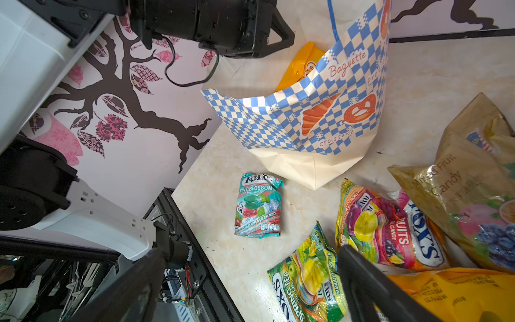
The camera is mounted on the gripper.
Q: Along the line the hand is pointing, how far ahead of the fingertips does the tall blue-and-white checked paper bag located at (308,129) lie? Round it. Tell me briefly.
A: 17 centimeters forward.
Q: Is the tall blue-and-white checked paper bag located on the left relative to the gripper in this image? Yes or no?
A: no
